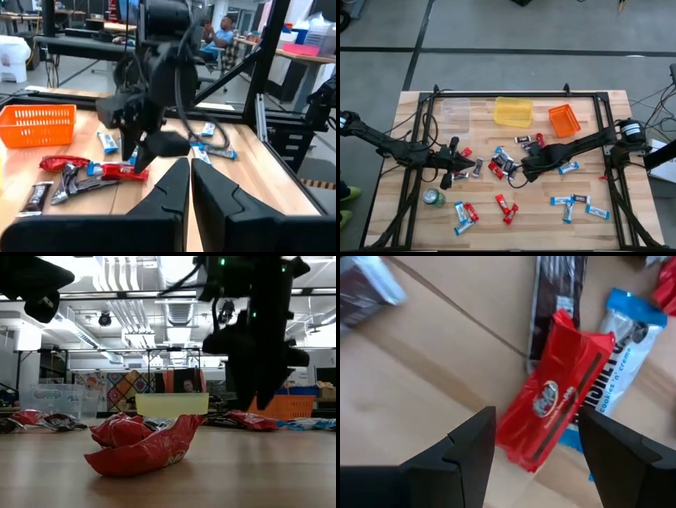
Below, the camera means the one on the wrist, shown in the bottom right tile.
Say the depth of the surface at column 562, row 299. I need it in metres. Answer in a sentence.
I'd say 0.115 m.
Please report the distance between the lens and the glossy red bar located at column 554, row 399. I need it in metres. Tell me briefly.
Close to 0.113 m.
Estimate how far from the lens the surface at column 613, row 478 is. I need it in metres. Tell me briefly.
Roughly 0.076 m.
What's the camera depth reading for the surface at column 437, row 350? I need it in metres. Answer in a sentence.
Its depth is about 0.132 m.
